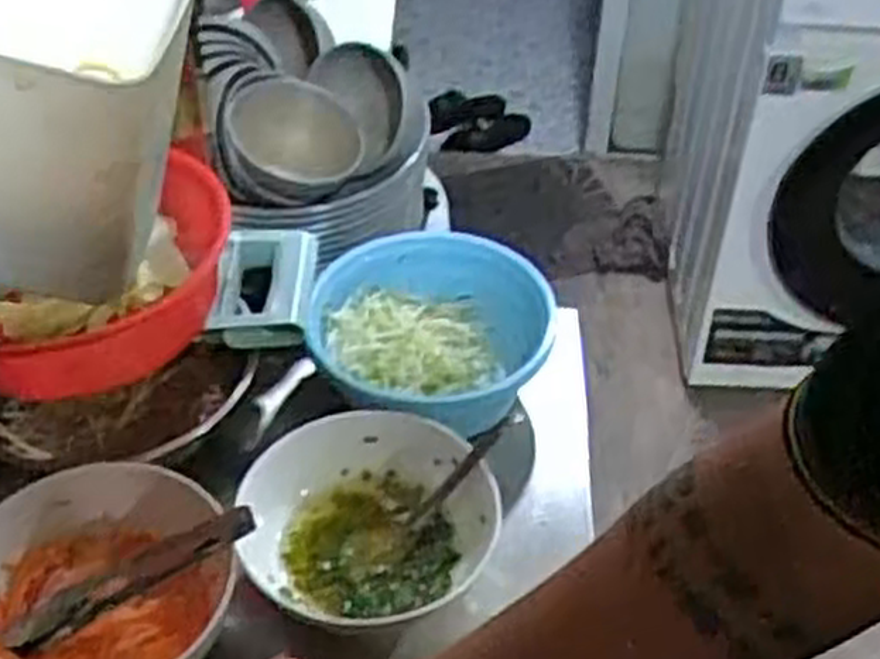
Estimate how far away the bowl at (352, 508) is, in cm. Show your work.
Edge pixels: (234, 503), (501, 503)
Physical size ≈ 18.4 cm
Size in pixels = 501 - 234 = 267 px
Focal length ≈ 1110 px
Distance from the camera = focal length * physical size / size in pixels = 1110 * 18.4 / 267 = 76.5 cm
